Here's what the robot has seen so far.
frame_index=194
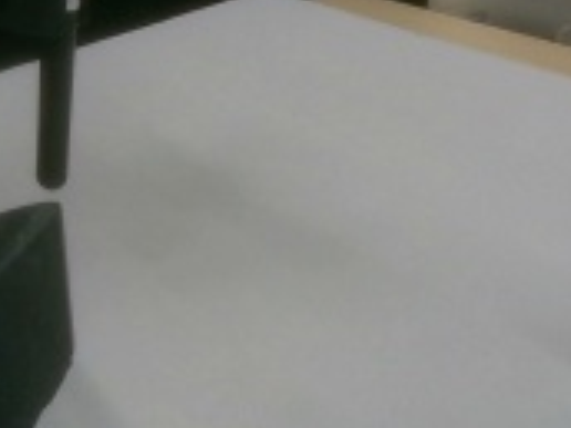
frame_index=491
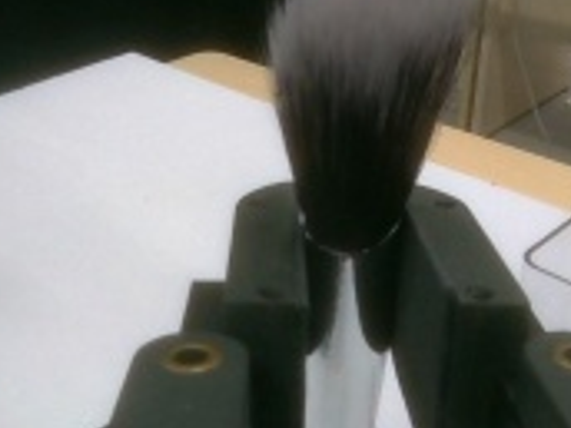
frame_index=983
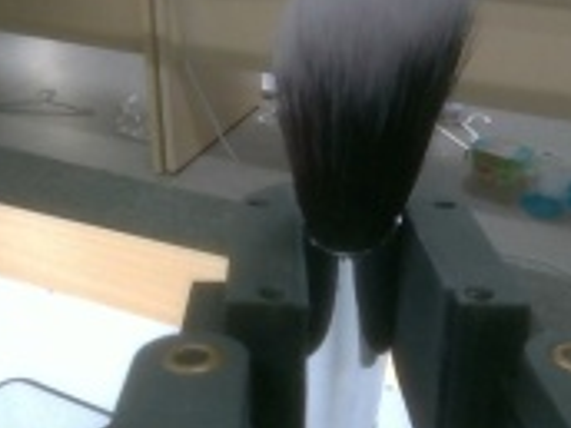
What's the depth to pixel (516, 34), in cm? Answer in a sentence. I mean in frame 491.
I'd estimate 171.5 cm.
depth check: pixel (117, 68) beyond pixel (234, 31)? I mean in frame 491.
No
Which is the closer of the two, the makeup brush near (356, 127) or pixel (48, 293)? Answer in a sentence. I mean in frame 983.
It's the makeup brush near (356, 127).
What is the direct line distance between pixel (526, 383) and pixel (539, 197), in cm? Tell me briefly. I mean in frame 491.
About 44.9 cm.
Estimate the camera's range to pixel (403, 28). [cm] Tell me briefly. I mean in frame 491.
Looks like 5.6 cm.
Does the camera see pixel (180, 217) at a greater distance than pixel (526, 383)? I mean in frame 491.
Yes
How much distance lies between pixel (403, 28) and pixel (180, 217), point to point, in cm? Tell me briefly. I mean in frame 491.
Roughly 39.7 cm.
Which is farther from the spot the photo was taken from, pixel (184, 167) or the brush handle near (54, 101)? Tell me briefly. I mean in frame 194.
Pixel (184, 167), I'd say.
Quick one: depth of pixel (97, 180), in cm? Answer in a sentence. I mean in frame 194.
It's 41.1 cm away.
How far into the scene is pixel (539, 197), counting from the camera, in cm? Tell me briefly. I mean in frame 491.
Somewhere near 49.1 cm.
